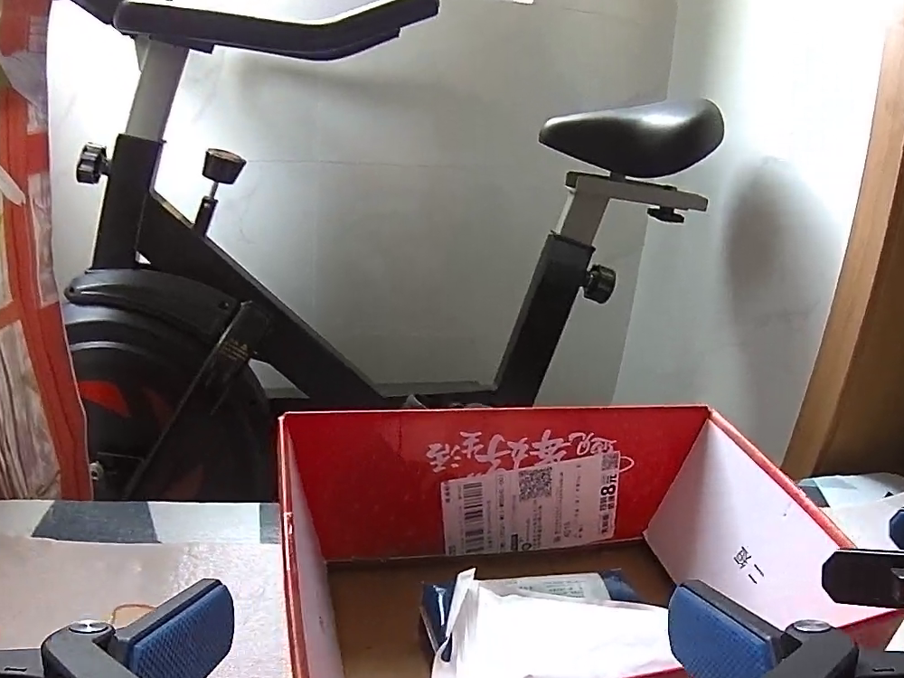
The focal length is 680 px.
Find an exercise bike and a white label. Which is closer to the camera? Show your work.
Exercise bike: pixel (166, 321), depth ≈ 82.6 cm
White label: pixel (558, 504), depth ≈ 47.7 cm
Comparison: 47.7 < 82.6
Closer: white label
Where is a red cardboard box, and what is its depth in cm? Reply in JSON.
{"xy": [703, 509], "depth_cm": 45.9}
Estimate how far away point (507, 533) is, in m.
0.478
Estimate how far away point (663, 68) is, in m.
1.036
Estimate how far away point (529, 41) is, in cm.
99.5
